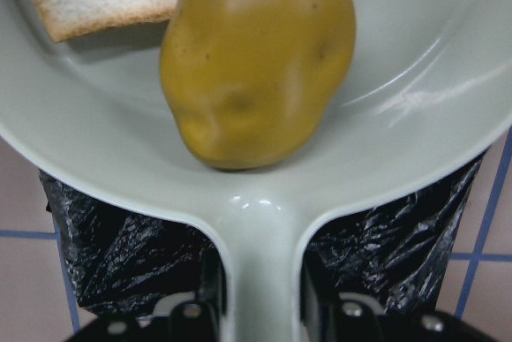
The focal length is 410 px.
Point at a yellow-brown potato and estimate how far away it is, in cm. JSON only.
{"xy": [259, 41], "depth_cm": 12.4}
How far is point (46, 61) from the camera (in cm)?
16.8
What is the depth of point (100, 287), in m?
0.311
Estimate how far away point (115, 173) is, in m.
0.147
